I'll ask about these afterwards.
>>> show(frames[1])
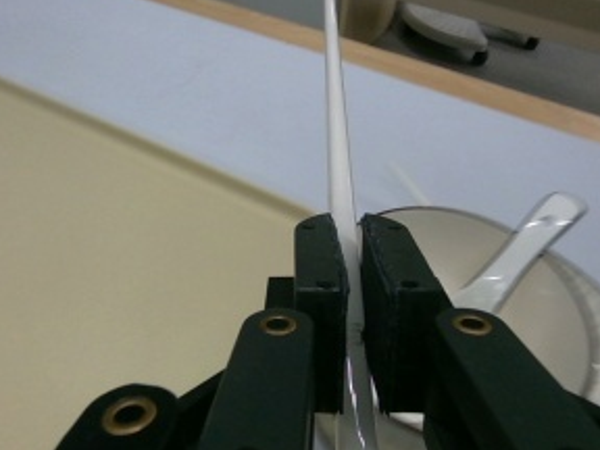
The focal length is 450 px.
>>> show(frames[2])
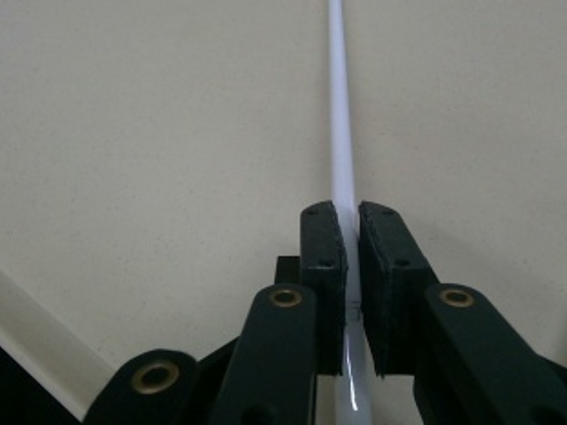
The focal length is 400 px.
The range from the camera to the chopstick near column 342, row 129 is 14 centimeters.
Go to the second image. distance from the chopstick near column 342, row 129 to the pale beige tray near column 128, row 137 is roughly 8 centimeters
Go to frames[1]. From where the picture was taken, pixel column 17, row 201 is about 30 centimeters away.
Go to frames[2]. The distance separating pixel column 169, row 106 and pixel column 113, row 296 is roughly 8 centimeters.
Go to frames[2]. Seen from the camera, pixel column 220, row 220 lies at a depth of 13 centimeters.
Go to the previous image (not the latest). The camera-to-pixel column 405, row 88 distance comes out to 44 centimeters.
